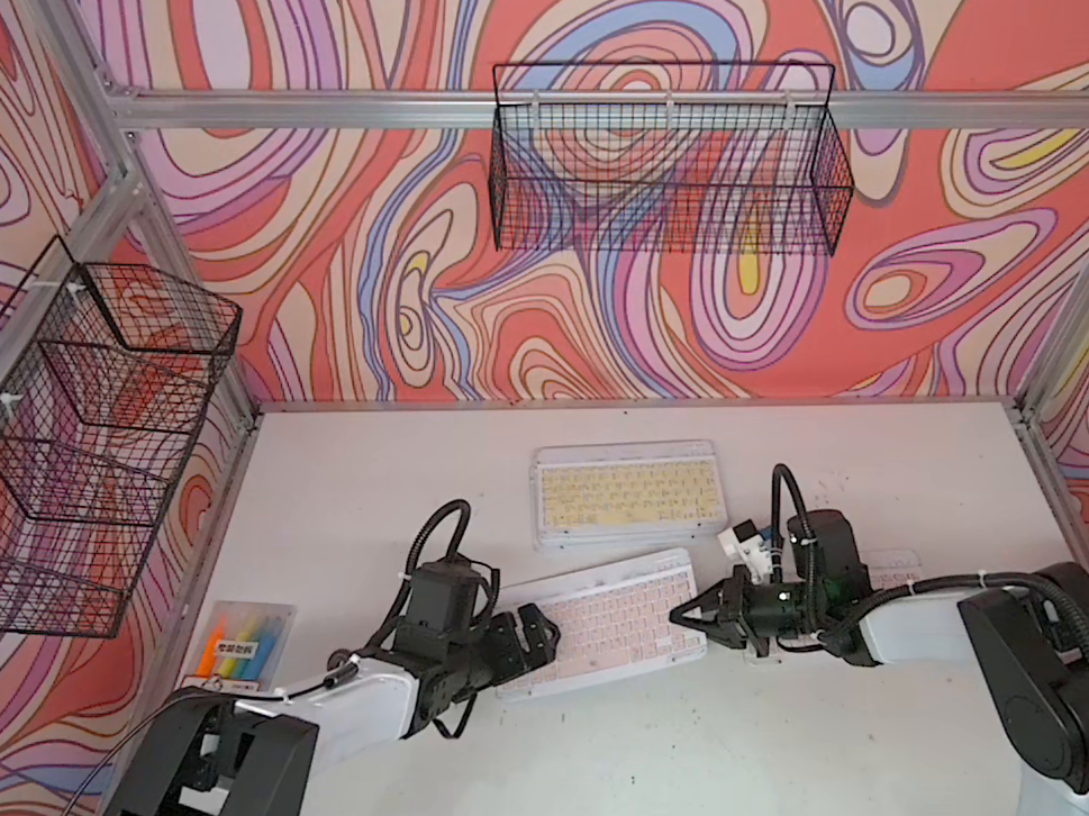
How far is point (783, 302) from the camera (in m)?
1.140
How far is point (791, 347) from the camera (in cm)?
119.5
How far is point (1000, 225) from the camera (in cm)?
104.8
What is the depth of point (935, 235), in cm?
105.4
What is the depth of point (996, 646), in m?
0.551
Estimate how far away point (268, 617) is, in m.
0.989
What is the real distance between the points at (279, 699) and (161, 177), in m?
0.748
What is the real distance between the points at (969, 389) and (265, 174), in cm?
103.1
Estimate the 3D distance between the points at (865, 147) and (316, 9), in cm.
62.6
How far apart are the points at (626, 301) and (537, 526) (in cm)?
33.5
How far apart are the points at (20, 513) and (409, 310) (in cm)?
54.1
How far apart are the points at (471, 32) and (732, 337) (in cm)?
52.7
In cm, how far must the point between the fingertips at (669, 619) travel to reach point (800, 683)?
17.1
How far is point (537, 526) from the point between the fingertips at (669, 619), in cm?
22.9
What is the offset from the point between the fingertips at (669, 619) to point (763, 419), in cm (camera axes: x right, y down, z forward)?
16.5, -25.1, 29.5
